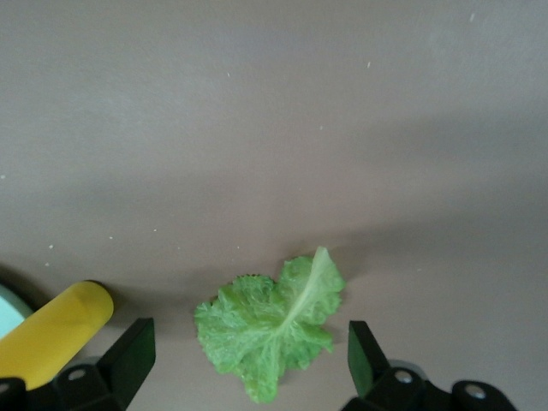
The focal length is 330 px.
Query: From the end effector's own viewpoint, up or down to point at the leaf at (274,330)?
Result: down
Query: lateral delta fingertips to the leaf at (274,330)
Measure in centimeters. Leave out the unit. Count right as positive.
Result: +1.0
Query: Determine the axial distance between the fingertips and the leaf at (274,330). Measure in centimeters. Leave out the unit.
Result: 11.1
